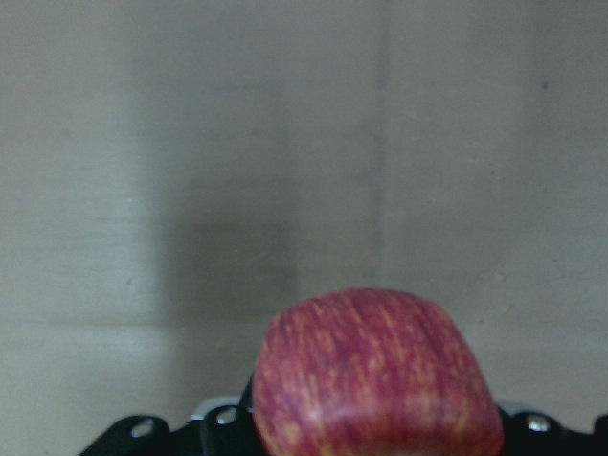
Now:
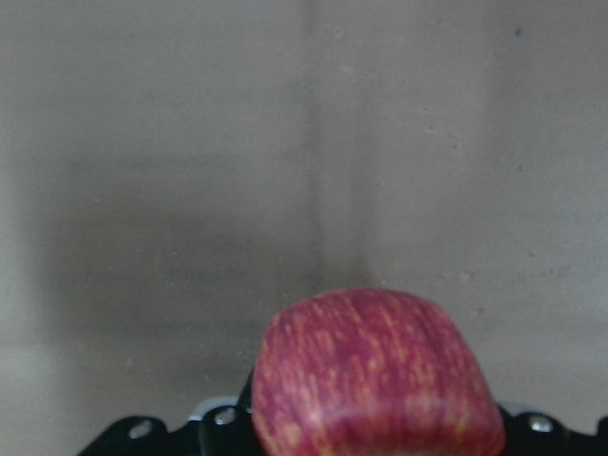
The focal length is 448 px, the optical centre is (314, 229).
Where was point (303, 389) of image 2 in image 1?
moved
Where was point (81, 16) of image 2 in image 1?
[206, 70]
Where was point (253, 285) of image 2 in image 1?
[325, 281]
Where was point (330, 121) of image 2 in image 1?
[393, 151]
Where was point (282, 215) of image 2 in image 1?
[352, 224]
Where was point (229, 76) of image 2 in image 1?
[316, 116]
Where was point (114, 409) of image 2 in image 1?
[206, 381]
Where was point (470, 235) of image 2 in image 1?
[504, 243]
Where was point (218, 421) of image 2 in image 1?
on the gripper
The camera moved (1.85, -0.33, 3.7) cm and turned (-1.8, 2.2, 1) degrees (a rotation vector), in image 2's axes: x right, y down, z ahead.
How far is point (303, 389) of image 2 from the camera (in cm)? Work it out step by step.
Same point in image 1: it moved, so can't triangulate
Depth ≈ 10.1 cm
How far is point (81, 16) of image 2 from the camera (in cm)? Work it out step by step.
Same point in image 1: (206, 70)
Lens distortion: small
With the camera's turn undone = (206, 70) rotated by (1.8, -2.2, -1) degrees = (183, 54)
Shift in x = 183 − 81 = 102 px
Pixels from centre = 183 − 314 = -131 px
Depth = (focal length × move right − pixels from centre × move ahead) ÷ shift = (448 × 1.85 − (-131) × 3.7) ÷ 102 = (828.8 − (-484.7)) ÷ 102 = 1313.5 ÷ 102 = 12.9 cm
